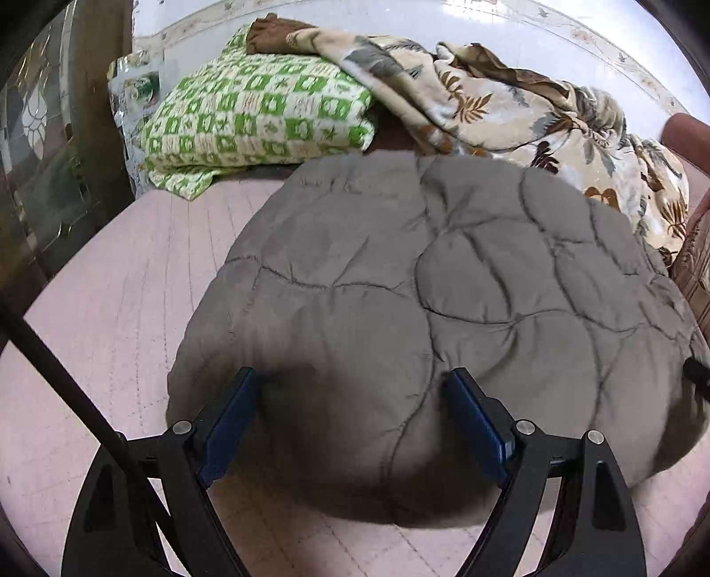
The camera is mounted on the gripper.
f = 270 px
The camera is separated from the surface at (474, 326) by 13.5 cm.
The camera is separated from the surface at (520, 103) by 34.2 cm.
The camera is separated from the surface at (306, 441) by 11.3 cm.
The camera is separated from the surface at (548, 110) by 32.6 cm.
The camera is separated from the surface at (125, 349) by 19.7 cm.
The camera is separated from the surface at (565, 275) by 14.2 cm.
